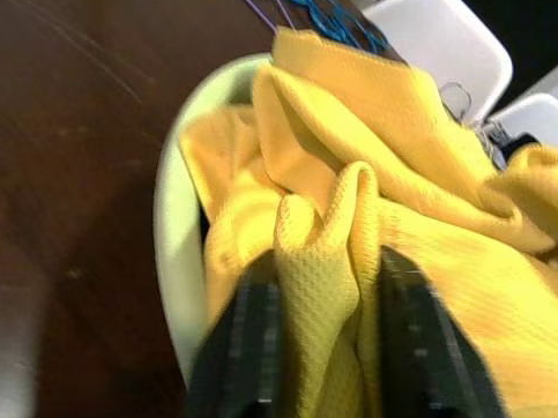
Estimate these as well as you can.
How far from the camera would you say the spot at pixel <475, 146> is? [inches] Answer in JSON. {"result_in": 5.3}
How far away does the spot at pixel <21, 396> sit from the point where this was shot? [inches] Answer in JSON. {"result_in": 6.6}
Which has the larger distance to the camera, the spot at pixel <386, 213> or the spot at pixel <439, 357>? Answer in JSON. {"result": "spot at pixel <386, 213>"}
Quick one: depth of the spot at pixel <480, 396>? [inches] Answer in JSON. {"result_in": 2.7}
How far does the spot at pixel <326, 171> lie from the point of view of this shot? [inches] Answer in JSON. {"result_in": 5.2}
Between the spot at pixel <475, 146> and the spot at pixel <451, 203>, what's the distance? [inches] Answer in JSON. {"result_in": 0.9}
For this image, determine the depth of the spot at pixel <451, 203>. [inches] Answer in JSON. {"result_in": 4.9}
